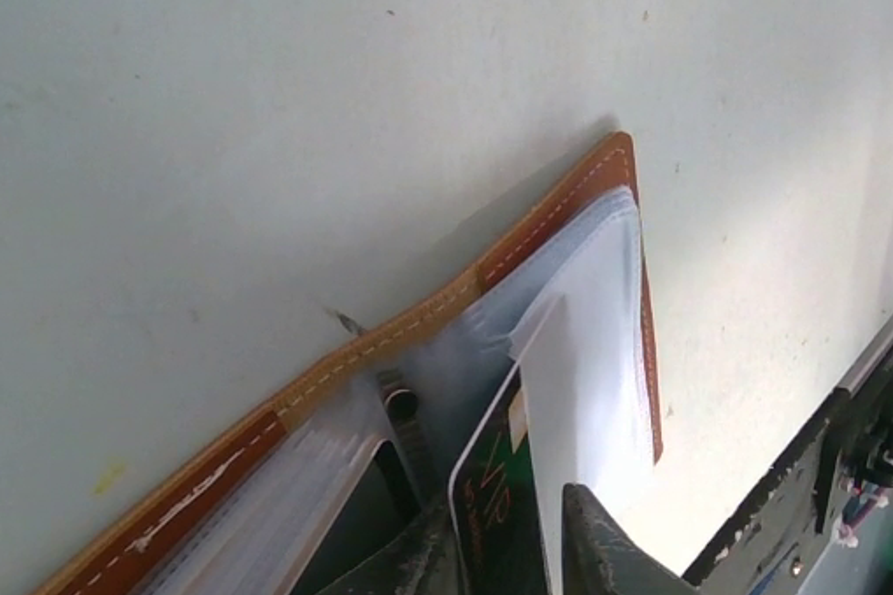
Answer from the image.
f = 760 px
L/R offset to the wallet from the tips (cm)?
left 4.5 centimeters
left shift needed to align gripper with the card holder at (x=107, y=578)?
yes
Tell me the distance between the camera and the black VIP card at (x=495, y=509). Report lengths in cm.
14.0 centimeters
